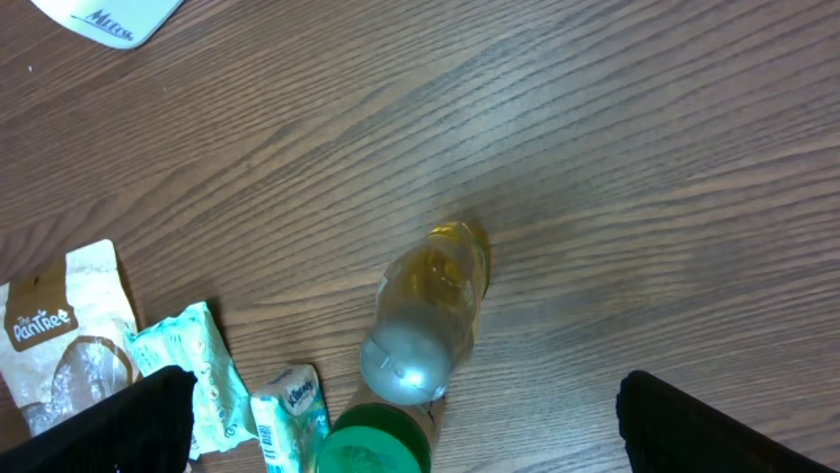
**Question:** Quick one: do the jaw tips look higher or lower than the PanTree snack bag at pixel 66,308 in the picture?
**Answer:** lower

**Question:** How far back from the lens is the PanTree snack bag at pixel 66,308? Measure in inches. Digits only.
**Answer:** 13.7

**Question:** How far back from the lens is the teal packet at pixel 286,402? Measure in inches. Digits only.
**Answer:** 11.4

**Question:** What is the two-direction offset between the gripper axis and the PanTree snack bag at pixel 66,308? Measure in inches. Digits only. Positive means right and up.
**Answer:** -11.5, -5.1

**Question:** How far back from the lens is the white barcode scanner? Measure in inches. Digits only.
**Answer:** 11.7

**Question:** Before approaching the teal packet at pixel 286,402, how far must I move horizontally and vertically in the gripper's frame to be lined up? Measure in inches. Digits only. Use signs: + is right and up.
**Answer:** -3.5, -6.1

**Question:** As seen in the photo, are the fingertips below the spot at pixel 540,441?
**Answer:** no

